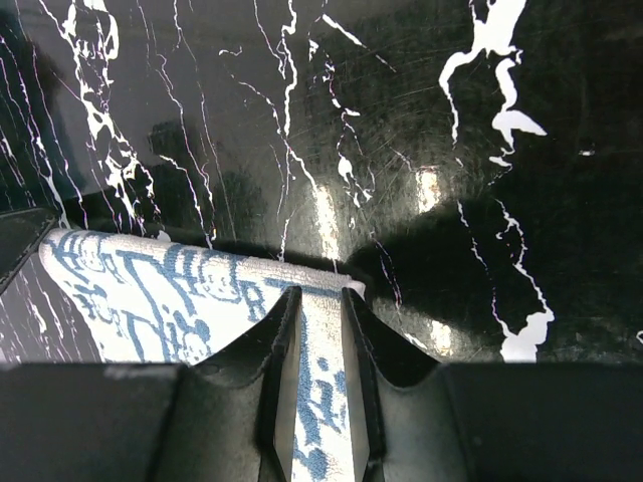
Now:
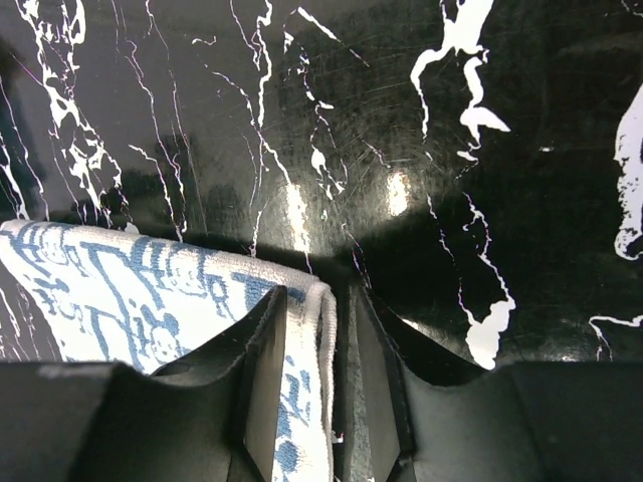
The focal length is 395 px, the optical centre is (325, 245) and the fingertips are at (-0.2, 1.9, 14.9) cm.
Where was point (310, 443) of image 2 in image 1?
[341, 450]
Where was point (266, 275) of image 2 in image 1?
[299, 279]
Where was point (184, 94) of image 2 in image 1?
[212, 105]
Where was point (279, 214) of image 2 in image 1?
[306, 222]
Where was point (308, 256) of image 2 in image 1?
[336, 264]
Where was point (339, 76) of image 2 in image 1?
[365, 83]
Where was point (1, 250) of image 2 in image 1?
[44, 258]
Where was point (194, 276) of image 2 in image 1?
[227, 282]
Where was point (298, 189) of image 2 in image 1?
[325, 197]
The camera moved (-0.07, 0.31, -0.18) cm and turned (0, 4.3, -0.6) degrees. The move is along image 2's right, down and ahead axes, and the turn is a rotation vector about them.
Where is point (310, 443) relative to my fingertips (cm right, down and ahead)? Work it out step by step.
In image 1: (341, 450)
Lens distortion: small
With the camera's turn undone = (341, 450) rotated by (0, -4.3, 0.6) degrees = (309, 450)
Shift in y = 450 − 443 = 7 px, too small to triangulate
Depth ≈ 17.5 cm
Right of the camera = (x − centre x) × depth ÷ focal length = (310 − 325) × 17.5 ÷ 395 = -0.7 cm
Down from the camera = (y − centre y) × depth ÷ focal length = (443 − 245) × 17.5 ÷ 395 = 8.8 cm
From the fingertips = (right, down, depth) − fingertips = (-0.7, 8.8, 17.5) − (-0.2, 1.9, 14.9) = (-0.5, 6.9, 2.6) cm
Between the fingers? no
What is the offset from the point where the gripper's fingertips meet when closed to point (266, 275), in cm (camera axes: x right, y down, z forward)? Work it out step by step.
In image 1: (299, 279)
Lens distortion: small
With the camera's turn undone = (299, 279) rotated by (0, -4.3, 0.6) degrees = (269, 279)
Shift in y = 279 − 275 = 4 px, too small to triangulate
Depth ≈ 15.8 cm
Right of the camera = (x − centre x) × depth ÷ focal length = (266 − 325) × 15.8 ÷ 395 = -2.4 cm
Down from the camera = (y − centre y) × depth ÷ focal length = (275 − 245) × 15.8 ÷ 395 = 1.2 cm
From the fingertips = (right, down, depth) − fingertips = (-2.4, 1.2, 15.8) − (-0.2, 1.9, 14.9) = (-2.2, -0.7, 0.9) cm
Between the fingers? maybe
